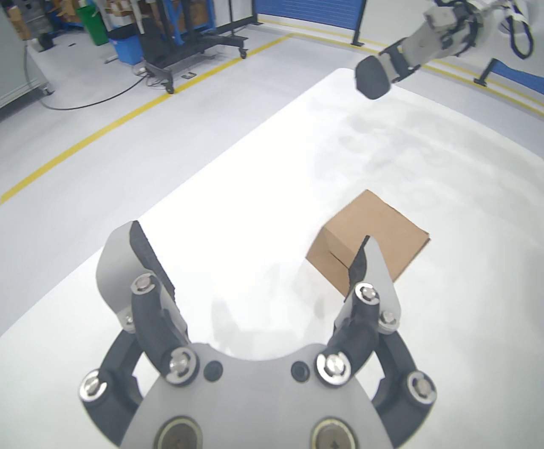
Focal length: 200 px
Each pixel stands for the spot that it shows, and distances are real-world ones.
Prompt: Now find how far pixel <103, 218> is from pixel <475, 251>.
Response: 140.1 centimetres or so.

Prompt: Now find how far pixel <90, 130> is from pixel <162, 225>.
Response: 185.2 centimetres or so.

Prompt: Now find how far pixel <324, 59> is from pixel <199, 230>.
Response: 268.6 centimetres or so.

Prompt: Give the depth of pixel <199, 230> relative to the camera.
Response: It's roughly 29.1 centimetres from the lens.

